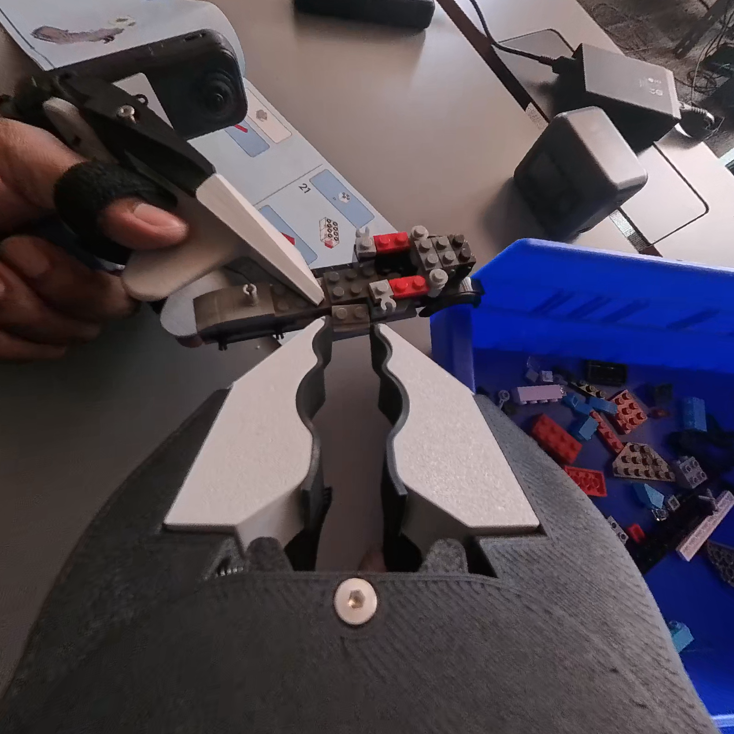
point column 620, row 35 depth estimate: 190.3 cm
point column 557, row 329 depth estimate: 22.9 cm
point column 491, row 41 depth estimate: 35.0 cm
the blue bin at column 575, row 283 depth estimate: 18.4 cm
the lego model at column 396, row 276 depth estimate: 16.0 cm
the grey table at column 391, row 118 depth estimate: 30.0 cm
